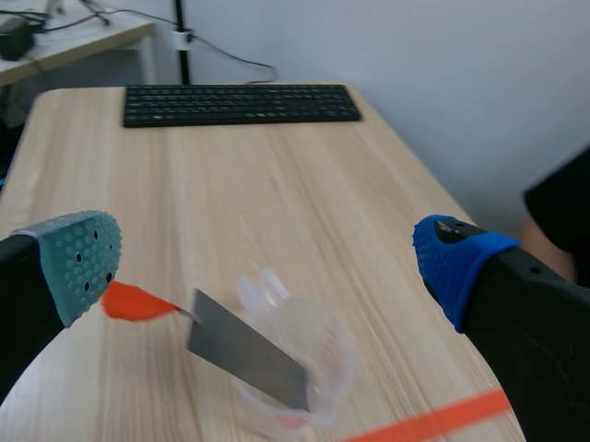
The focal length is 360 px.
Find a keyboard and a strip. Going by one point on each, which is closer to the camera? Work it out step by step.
Keyboard: at (241, 103), depth ≈ 64.7 cm
Strip: at (244, 350), depth ≈ 26.4 cm
Depths: 26.4 < 64.7
Closer to the camera: strip
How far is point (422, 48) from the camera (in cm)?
69.1
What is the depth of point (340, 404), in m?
0.317
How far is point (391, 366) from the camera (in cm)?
34.9
